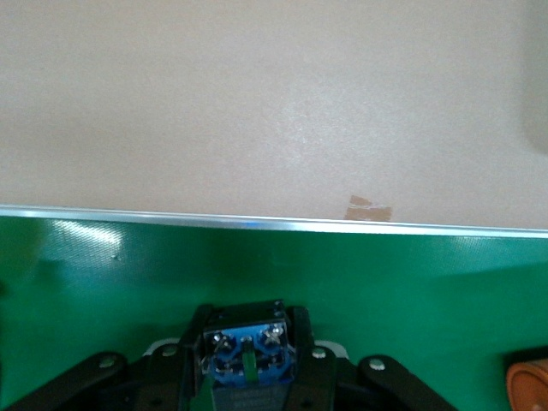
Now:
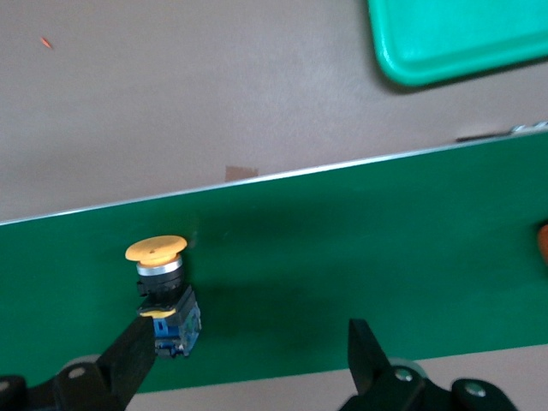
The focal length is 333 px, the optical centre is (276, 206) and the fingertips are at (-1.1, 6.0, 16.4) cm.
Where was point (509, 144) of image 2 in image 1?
out of view
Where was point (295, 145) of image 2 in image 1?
[445, 189]
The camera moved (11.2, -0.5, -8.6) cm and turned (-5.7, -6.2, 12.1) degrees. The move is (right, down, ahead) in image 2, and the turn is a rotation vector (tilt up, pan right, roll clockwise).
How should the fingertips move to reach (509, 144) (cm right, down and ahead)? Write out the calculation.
Match in image 1: out of view, so can't triangulate
Depth ≈ 21.2 cm
Right of the camera ≈ 15.1 cm
Down from the camera ≈ -4.0 cm
From the fingertips = (right, down, depth) - fingertips = (15.1, -4.0, 21.2) - (-1.1, 6.0, 16.4) = (16.2, -10.0, 4.8) cm
If I closed now, would that point be between the fingertips? no
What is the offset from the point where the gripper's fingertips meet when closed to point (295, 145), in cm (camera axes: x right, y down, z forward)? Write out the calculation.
Match in image 1: (445, 189)
Lens distortion: small
Corrected for the turn = (445, 189) rotated by (5.7, 6.2, -12.1) degrees = (484, 111)
Shift in x = 484 - 295 = 189 px
Pixels from centre = 484 - 276 = 208 px
Depth = (focal length * move right - pixels from centre * move ahead) / shift = (333 * 11.2 - 208 * (-8.6)) / 189 = (3729.6 - (-1788.8)) / 189 = 5518.4 / 189 = 29.2 cm
Right of the camera = (x - centre x) * depth / focal length = (295 - 276) * 29.2 / 333 = 1.7 cm
Down from the camera = (y - centre y) * depth / focal length = (145 - 206) * 29.2 / 333 = -5.3 cm
From the fingertips = (right, down, depth) - fingertips = (1.7, -5.3, 29.2) - (-1.1, 6.0, 16.4) = (2.8, -11.3, 12.8) cm
If I closed now, would that point be between the fingertips? no
